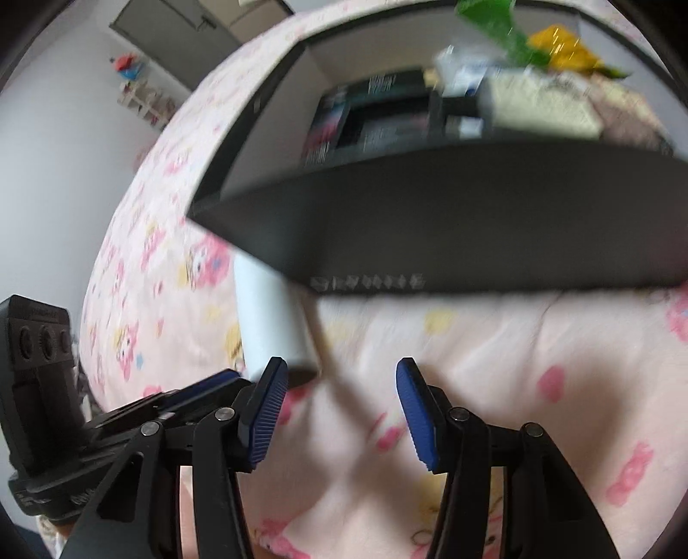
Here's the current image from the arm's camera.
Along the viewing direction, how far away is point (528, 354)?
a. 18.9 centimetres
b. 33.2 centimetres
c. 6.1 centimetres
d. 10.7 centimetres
d.
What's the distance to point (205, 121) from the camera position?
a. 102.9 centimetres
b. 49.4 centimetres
b.
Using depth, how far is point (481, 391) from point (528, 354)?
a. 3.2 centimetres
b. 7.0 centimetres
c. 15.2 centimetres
a.
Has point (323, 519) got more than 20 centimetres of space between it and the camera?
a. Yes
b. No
b.
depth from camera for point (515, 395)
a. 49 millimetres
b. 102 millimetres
b.
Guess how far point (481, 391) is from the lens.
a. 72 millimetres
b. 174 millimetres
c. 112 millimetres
c.
